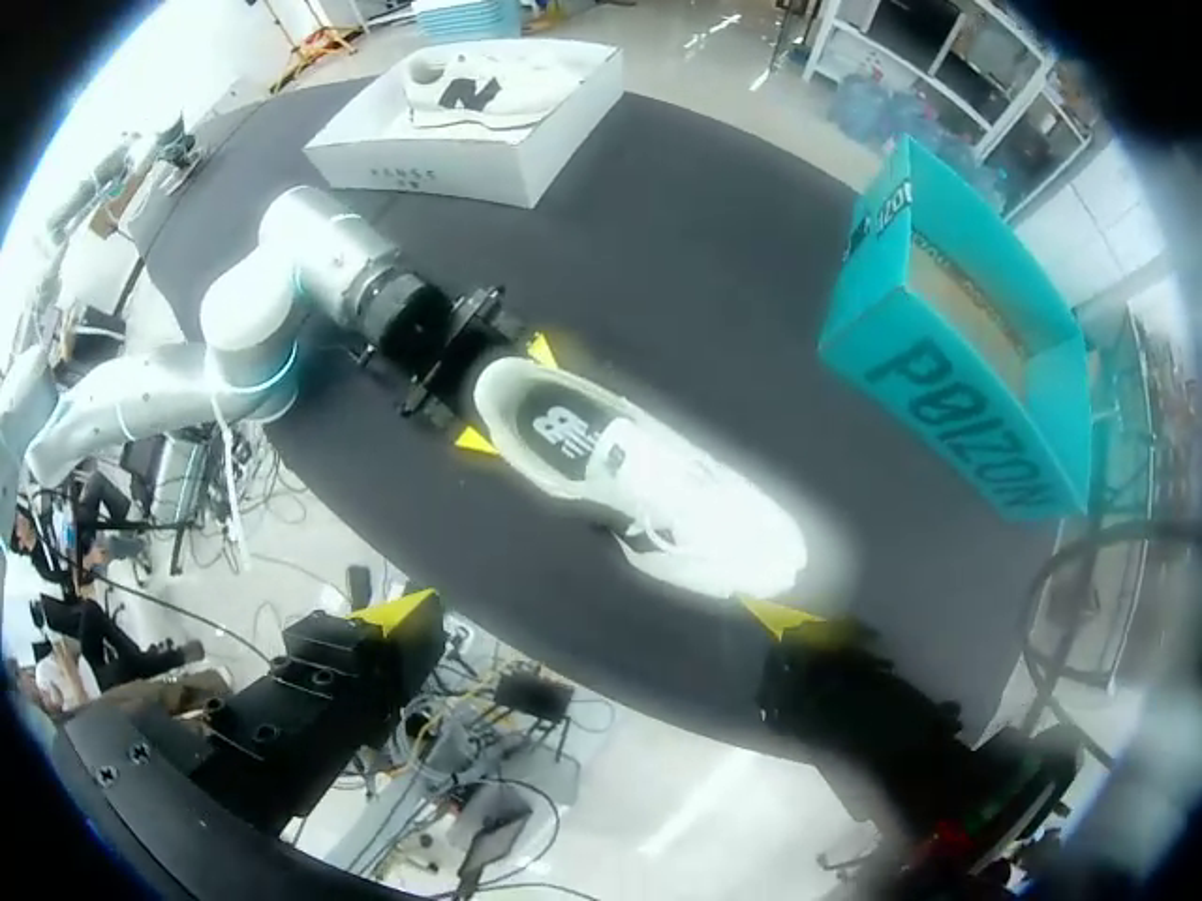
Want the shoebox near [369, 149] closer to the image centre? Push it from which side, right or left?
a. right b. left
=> b
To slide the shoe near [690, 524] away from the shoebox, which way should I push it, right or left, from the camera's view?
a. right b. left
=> a
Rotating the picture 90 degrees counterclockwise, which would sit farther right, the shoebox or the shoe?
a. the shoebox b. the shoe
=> b
